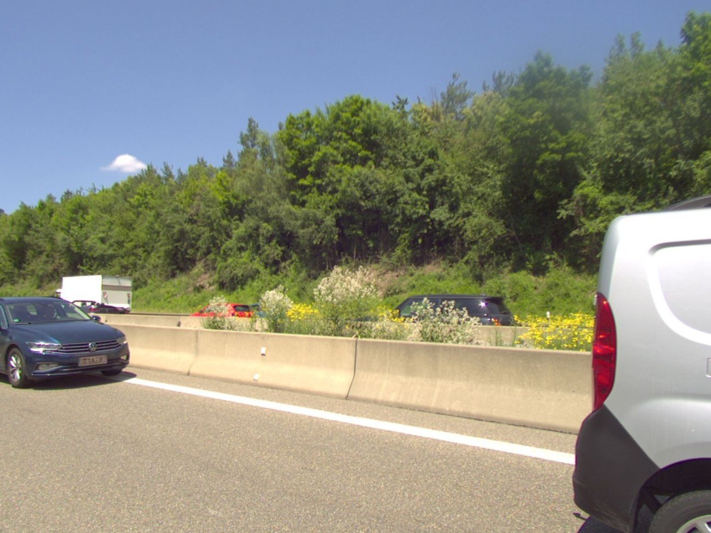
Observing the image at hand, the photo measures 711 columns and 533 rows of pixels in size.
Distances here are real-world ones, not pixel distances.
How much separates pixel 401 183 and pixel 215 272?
22.6m

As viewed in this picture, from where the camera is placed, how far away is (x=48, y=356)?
27.0ft

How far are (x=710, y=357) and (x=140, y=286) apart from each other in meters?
41.0

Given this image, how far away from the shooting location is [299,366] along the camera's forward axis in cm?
814

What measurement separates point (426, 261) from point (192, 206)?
2919 cm

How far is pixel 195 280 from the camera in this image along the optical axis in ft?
169

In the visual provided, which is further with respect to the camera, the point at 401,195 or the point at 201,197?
the point at 201,197

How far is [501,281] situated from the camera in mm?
34685

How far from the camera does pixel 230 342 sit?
9.09 metres

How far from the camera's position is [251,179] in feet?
162

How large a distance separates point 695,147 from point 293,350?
3567cm

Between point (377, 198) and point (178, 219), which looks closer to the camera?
point (377, 198)

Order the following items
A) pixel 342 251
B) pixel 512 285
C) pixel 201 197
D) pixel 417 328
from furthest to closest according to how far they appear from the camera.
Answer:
pixel 201 197, pixel 342 251, pixel 512 285, pixel 417 328

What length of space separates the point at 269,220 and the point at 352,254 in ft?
29.8

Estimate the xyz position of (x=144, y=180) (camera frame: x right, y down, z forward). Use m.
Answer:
(-29.69, -11.83, 75.57)

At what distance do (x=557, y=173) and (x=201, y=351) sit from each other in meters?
31.3

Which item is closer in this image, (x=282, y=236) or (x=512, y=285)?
(x=512, y=285)

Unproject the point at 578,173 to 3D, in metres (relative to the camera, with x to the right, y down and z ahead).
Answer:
(13.47, -5.47, 35.41)

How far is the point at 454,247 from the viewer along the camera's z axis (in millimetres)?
39910

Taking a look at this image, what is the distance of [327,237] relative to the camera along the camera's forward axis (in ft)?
144

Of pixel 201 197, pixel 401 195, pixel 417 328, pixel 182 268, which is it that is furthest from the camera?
pixel 182 268

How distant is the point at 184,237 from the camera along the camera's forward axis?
182 ft

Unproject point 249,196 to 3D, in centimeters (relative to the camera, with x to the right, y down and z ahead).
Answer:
(-1067, -682, 5485)
